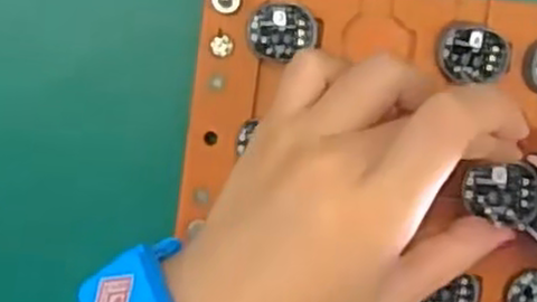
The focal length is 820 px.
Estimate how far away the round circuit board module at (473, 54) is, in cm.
34.4
